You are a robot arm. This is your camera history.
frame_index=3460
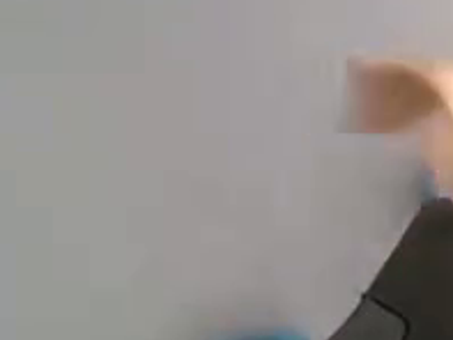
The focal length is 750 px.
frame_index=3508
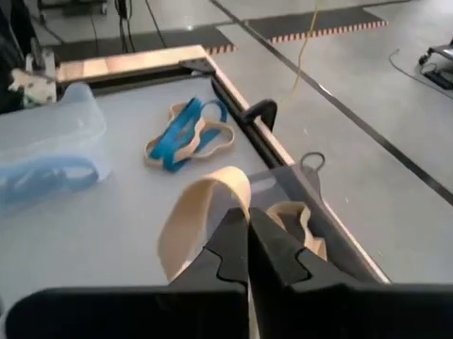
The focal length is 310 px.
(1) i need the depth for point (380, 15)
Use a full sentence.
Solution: From the look of it, point (380, 15) is 362.0cm from the camera.
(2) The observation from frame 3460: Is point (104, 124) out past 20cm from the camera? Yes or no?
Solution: Yes.
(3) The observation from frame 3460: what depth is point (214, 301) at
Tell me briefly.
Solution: The camera sees point (214, 301) at a depth of 23.8cm.
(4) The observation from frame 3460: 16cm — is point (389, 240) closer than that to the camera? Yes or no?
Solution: No.
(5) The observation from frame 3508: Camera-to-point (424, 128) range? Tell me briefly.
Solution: The camera sees point (424, 128) at a depth of 208.6cm.
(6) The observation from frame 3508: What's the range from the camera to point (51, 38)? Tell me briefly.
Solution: The camera's distance to point (51, 38) comes out to 264.6cm.
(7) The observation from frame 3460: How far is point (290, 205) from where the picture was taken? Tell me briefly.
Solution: The camera sees point (290, 205) at a depth of 23.5cm.
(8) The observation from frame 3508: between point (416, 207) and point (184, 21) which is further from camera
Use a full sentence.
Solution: Of point (416, 207) and point (184, 21), the one with the larger depth is point (184, 21).
